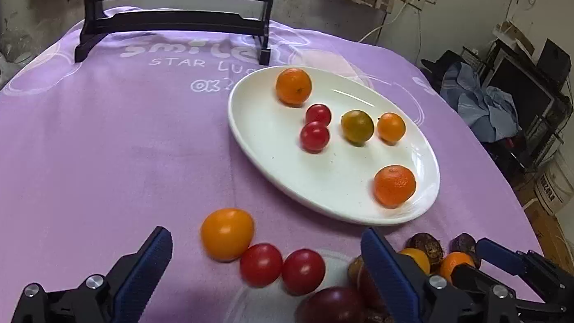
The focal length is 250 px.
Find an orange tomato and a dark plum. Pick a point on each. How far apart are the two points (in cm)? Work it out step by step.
Orange tomato: at (226, 231), depth ≈ 15.8 cm
Dark plum: at (331, 317), depth ≈ 12.3 cm
Offset in the image plane ≈ 7.8 cm
Depth offset = 15.8 - 12.3 = 3.5 cm
Straight-line distance = √(offset in the image plane² + depth offset²) = √(7.8² + 3.5²) = 8.5 cm
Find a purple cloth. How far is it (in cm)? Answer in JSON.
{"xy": [85, 146], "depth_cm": 20.8}
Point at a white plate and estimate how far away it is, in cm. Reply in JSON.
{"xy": [265, 121], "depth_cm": 28.1}
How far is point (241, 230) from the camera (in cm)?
16.2
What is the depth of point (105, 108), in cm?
25.1
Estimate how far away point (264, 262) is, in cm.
15.4
